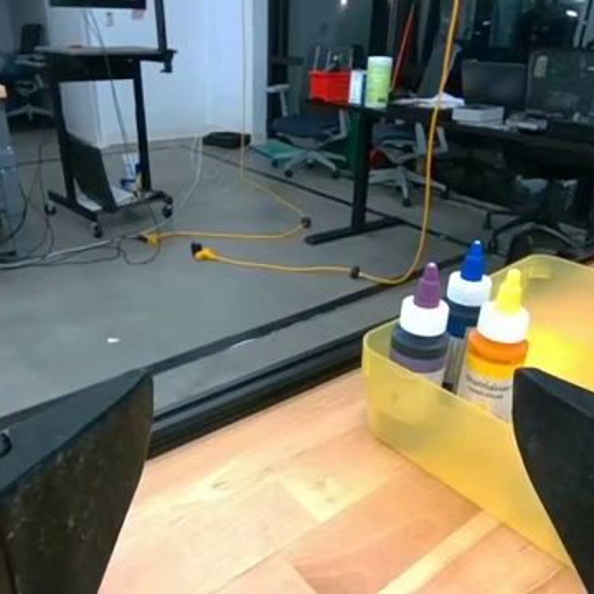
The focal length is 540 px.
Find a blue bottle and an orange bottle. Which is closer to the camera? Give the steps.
Blue bottle: pixel (467, 297), depth ≈ 34.3 cm
Orange bottle: pixel (497, 347), depth ≈ 30.2 cm
Comparison: 30.2 < 34.3
Answer: orange bottle
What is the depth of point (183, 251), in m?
2.766
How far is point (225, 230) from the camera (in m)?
2.983
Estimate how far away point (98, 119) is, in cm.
326.1
